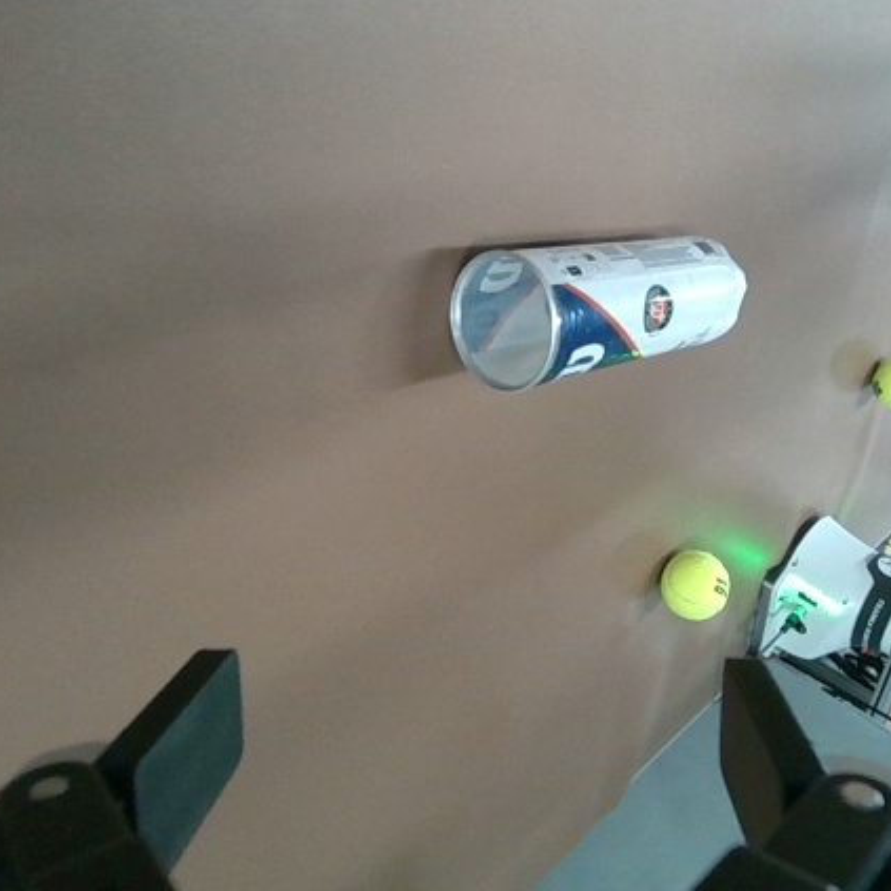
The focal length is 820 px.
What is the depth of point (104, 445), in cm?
33.6
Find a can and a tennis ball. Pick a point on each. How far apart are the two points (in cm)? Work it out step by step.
Can: at (552, 312), depth ≈ 41.4 cm
Tennis ball: at (698, 584), depth ≈ 77.6 cm
Offset across the image ≈ 26.6 cm
Depth offset = 77.6 - 41.4 = 36.2 cm
Straight-line distance = √(offset across the image² + depth offset²) = √(26.6² + 36.2²) = 44.9 cm
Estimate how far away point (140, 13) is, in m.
0.286
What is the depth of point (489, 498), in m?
0.551
